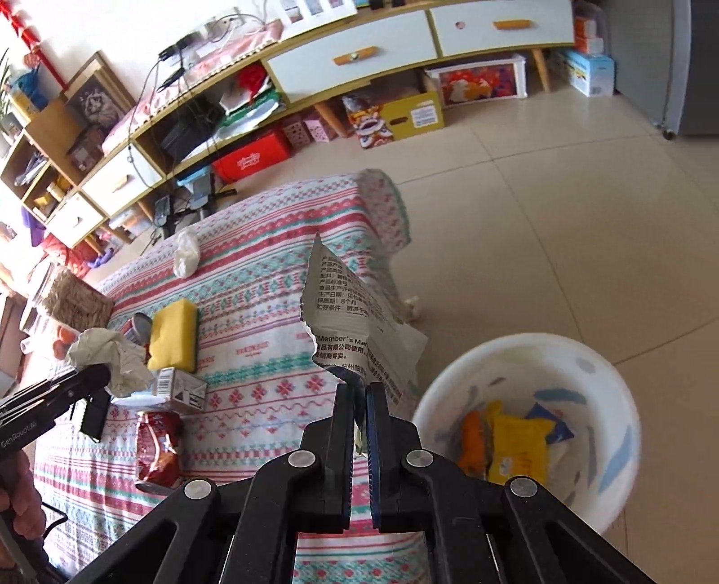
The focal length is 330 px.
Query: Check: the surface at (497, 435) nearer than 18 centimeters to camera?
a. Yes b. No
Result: b
